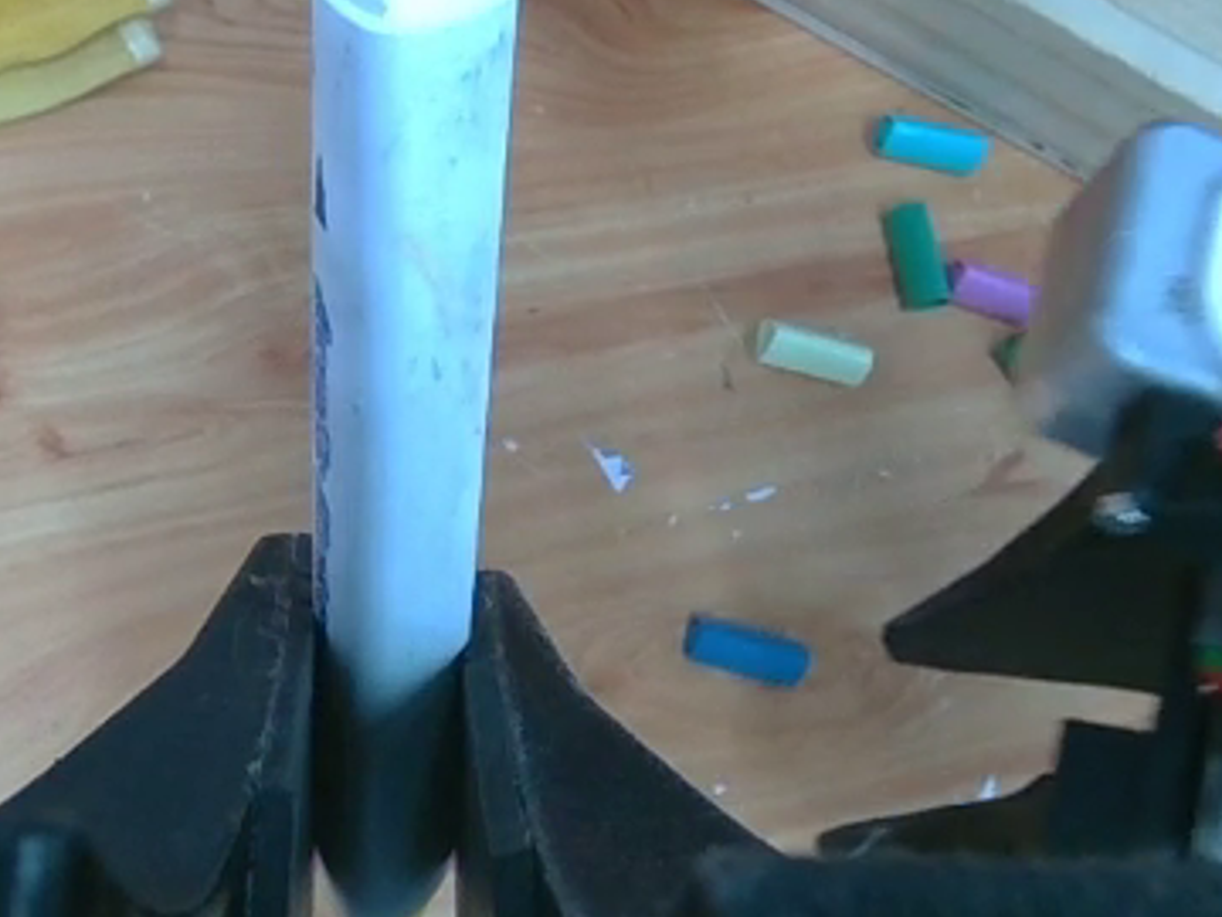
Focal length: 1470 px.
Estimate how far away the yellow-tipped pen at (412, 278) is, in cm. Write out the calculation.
True span ~ 1.2 cm
Endpoints: (313, 273), (499, 284)
Span in pixels = sqrt((499 - 313)**2 + (284 - 273)**2) = 186 px
Depth = focal length * true span / span in pixels = 1470 * 1.2 / 186 = 9.5 cm
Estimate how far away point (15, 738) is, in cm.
34.2
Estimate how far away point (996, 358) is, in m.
0.419
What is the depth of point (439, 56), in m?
0.083
